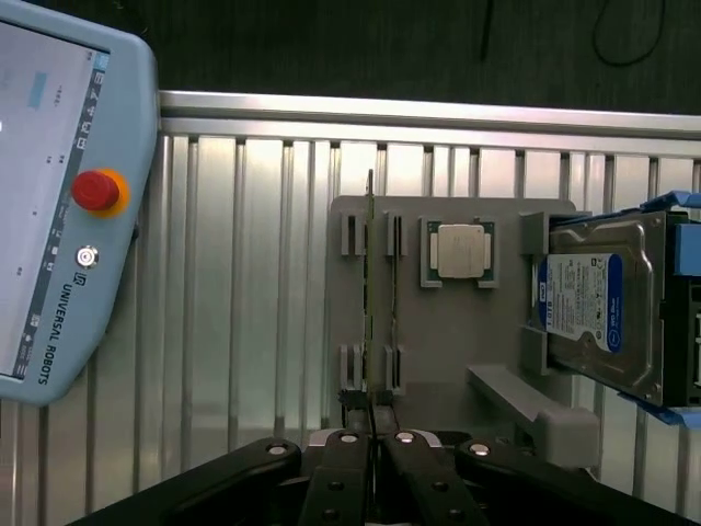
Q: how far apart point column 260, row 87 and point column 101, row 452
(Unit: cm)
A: Roughly 106.3 centimetres
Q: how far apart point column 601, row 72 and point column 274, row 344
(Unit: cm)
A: Roughly 135.8 centimetres
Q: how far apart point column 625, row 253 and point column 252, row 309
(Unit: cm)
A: Roughly 27.2 centimetres
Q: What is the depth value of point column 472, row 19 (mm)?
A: Roughly 1232 millimetres
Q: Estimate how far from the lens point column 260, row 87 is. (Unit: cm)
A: Roughly 119.5 centimetres
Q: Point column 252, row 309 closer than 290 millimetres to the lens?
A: No
